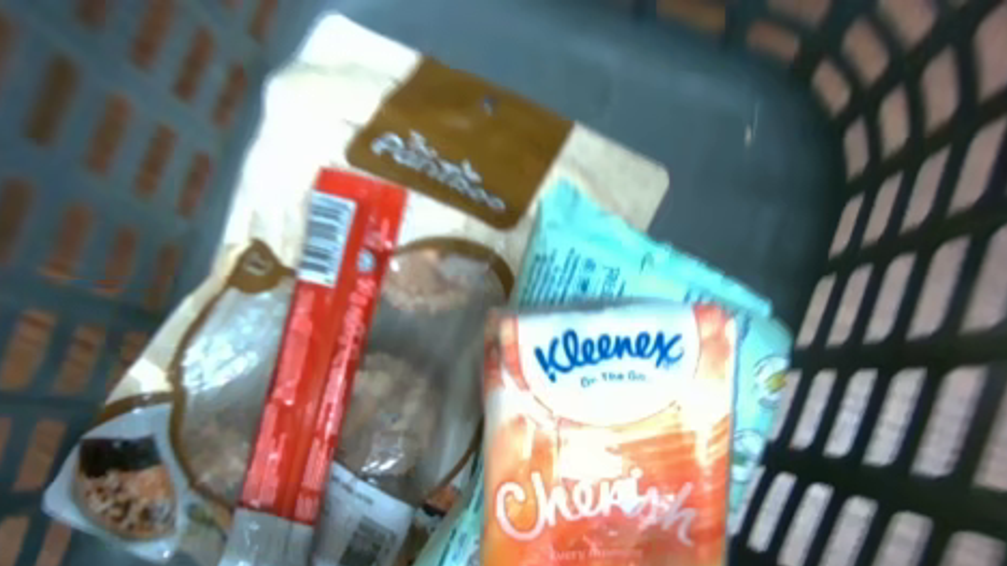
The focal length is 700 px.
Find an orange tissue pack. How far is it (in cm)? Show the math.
Location: (607, 375)
Endpoints: (485, 473), (726, 487)
Size in the image = √((726 - 485)² + (487 - 473)²) = 241 px
True size ≈ 4.8 cm
Depth = focal length · true size / size in the image = 700 · 4.8 / 241 = 13.9 cm
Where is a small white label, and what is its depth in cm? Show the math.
Location: (369, 517)
Endpoints: (321, 518), (394, 555)
Size in the image = √((394 - 321)² + (555 - 518)²) = 82 px
True size ≈ 2.9 cm
Depth = focal length · true size / size in the image = 700 · 2.9 / 82 = 24.8 cm
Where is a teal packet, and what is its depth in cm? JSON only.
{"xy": [592, 259], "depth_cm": 16.5}
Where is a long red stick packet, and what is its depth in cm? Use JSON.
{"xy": [353, 201], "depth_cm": 24.9}
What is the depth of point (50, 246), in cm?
20.6
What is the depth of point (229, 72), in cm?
25.3
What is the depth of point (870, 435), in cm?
18.7
